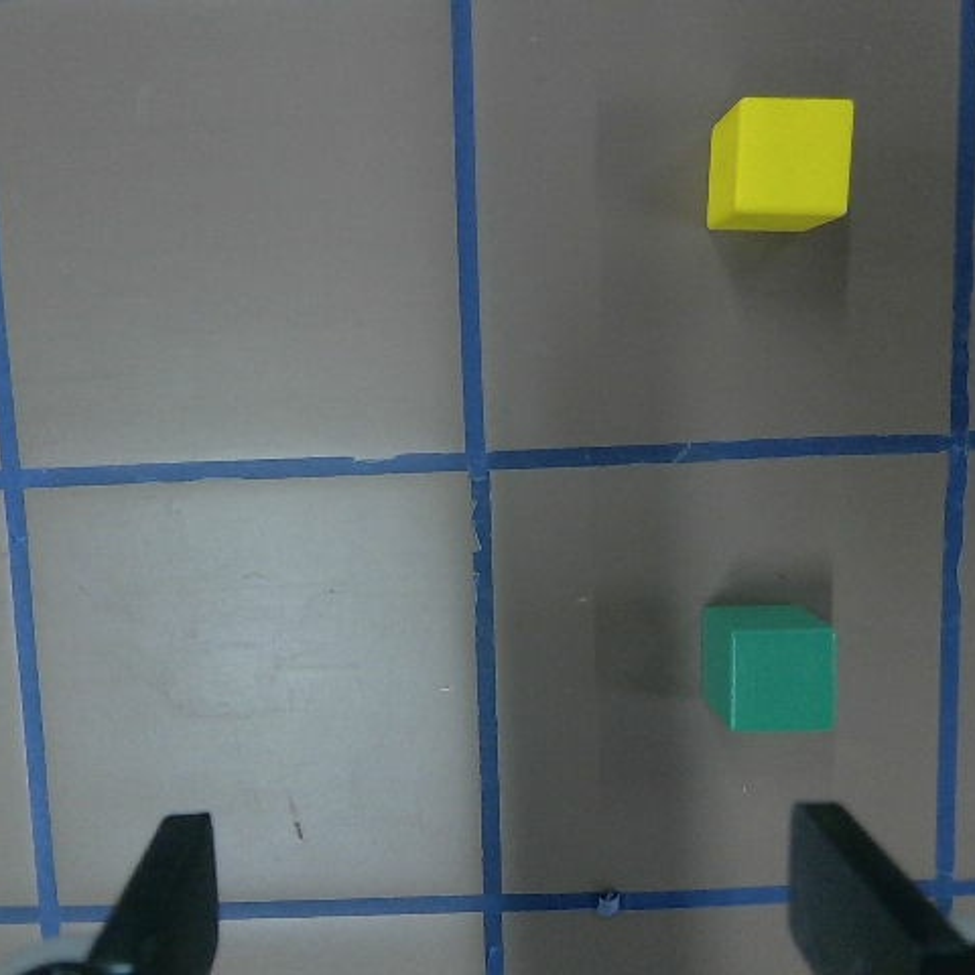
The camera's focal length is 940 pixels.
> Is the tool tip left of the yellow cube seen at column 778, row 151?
yes
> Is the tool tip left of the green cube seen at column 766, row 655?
yes
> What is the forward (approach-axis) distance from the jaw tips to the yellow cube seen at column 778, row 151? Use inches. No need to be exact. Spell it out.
eleven inches
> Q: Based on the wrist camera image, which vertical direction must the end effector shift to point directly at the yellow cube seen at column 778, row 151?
up
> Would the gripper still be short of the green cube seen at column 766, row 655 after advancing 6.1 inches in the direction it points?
yes
